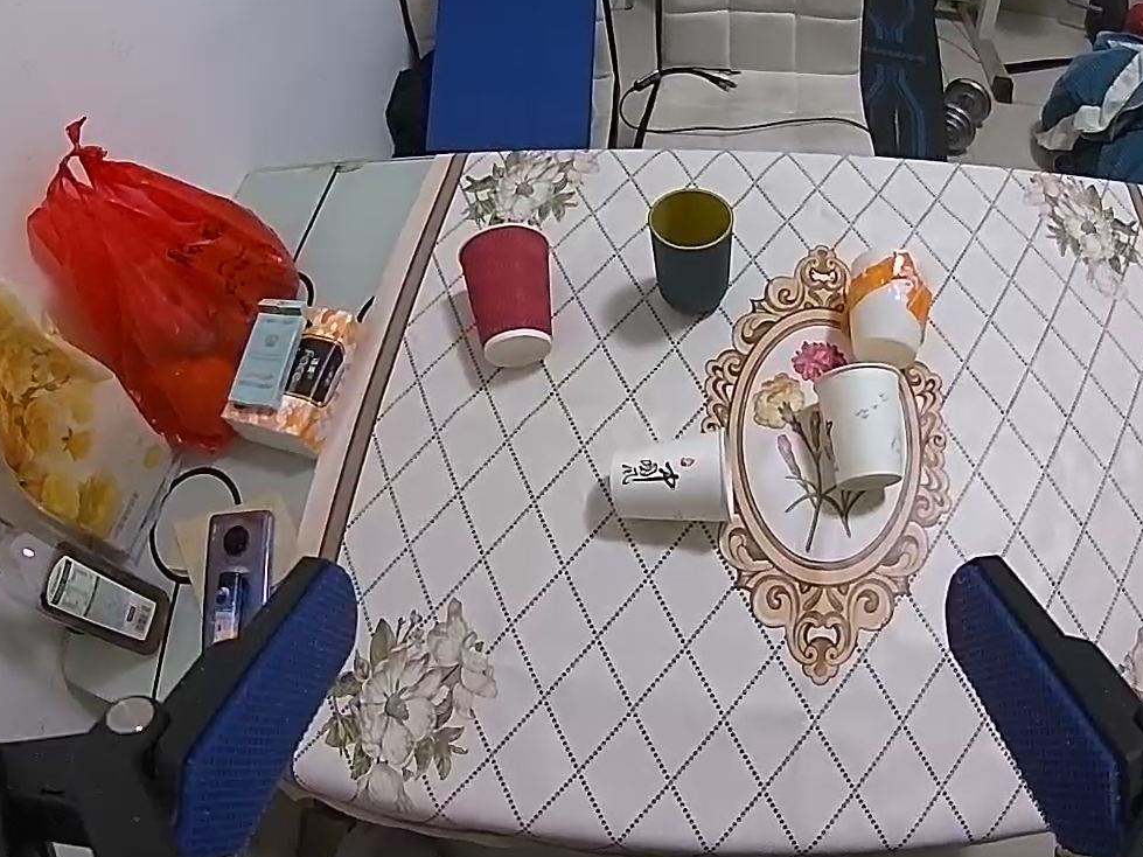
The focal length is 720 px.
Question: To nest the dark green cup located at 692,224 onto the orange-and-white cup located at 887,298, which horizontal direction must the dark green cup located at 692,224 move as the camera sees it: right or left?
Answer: Right.

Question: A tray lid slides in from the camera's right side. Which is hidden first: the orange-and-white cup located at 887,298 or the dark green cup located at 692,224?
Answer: The orange-and-white cup.

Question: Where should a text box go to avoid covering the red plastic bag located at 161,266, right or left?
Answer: Right.

